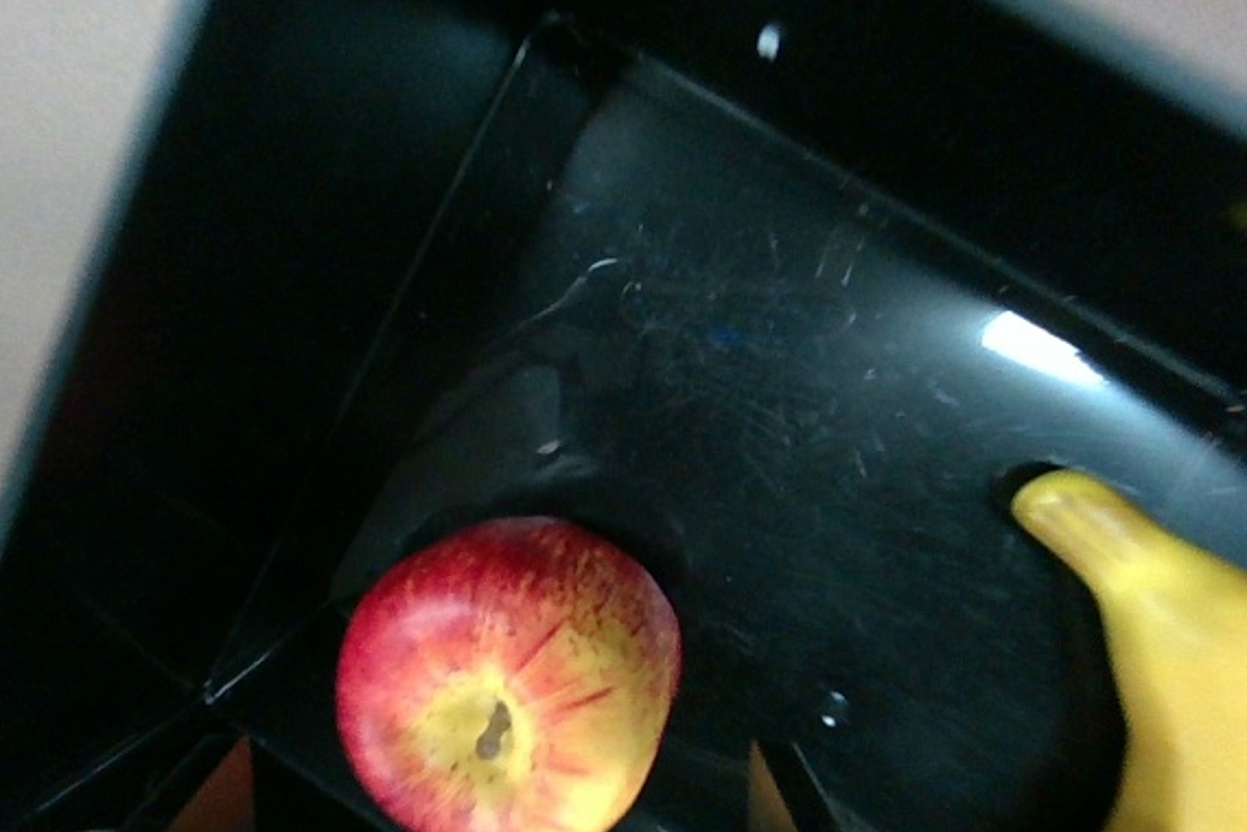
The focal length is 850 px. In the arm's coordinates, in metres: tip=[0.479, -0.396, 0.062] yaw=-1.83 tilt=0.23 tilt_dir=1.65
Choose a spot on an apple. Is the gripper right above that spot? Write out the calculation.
Apple: at (508, 688)
Going straight down, the gripper lands at: (500, 790)
Gap right in the image ≈ 0.004 m
Gap up in the image ≈ 0.022 m
Image right, in the arm's axes = (cos(yaw), sin(yaw)) = (cos(-1.83), sin(-1.83)) = (-0.256, -0.967)
Image up, in the arm's axes = (-sin(yaw), cos(yaw)) = (0.967, -0.256)
Move = gap right × image right + gap up × image up = 0.004 × (-0.256, -0.967) + 0.022 × (0.967, -0.256) = (0.020, -0.009) m
New position = tip + move = (0.479, -0.396) + (0.020, -0.009) = (0.499, -0.405) m
Distance to move = √(0.020² + (-0.009)²) = 0.022 m
Lined up (within 0.02 m)? 0.022 ≥ 0.02, so no
